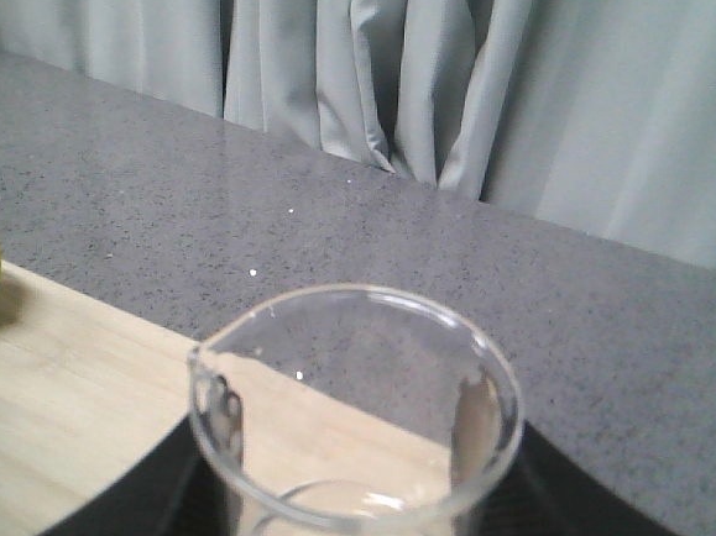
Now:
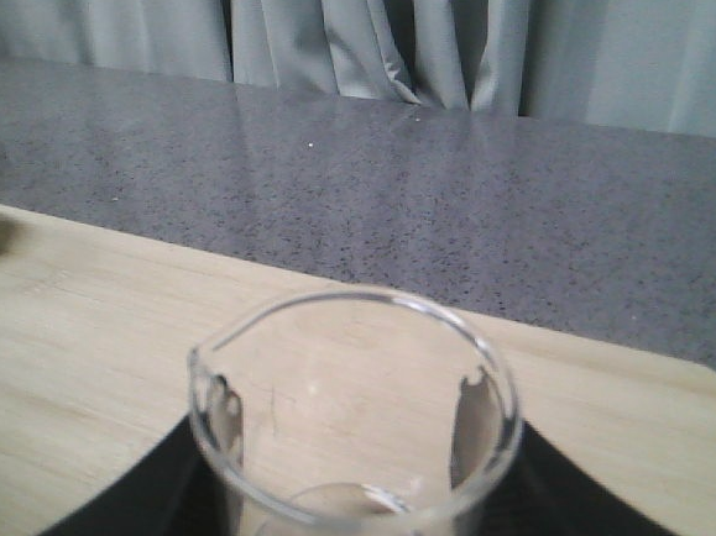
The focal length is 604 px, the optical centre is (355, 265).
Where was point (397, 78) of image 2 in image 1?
[376, 148]
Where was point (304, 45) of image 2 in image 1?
[295, 99]
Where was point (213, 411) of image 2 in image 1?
on the gripper
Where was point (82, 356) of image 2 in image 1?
[90, 447]
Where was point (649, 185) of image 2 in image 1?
[577, 297]
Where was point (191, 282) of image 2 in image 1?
[182, 375]
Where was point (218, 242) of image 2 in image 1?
[202, 317]
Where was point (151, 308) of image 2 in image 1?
[148, 400]
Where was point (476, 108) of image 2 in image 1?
[443, 187]
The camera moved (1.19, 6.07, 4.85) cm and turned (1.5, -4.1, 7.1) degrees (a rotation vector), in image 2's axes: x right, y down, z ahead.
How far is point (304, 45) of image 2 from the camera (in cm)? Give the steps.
In image 1: (295, 99)
Lens distortion: small
Without the rotation = (295, 99) rotated by (-1.5, 4.1, -7.1) degrees = (320, 123)
Disparity in y = 123 − 45 = 78 px
Pixels from centre = 123 − 265 = -142 px
Depth = (focal length × move down − pixels from centre × move ahead) / disparity = (604 × 6.07 − (-142) × 4.85) / 78 = (3666.28 − (-688.7)) / 78 = 4354.98 / 78 = 55.8 cm
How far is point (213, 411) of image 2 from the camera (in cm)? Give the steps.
In image 1: it moves with the camera, so can't triangulate
Depth ≈ 9.9 cm
